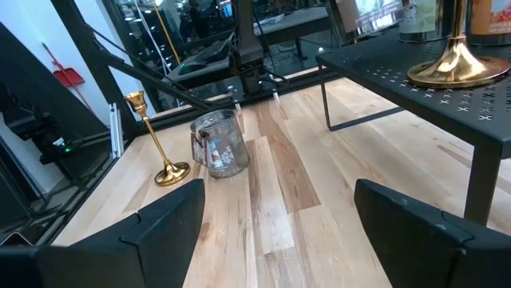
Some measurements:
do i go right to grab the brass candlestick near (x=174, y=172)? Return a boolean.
false
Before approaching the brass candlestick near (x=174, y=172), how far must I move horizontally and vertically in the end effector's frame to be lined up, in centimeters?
left: 17 cm and down: 15 cm
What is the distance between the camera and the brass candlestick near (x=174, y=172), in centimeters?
47 cm
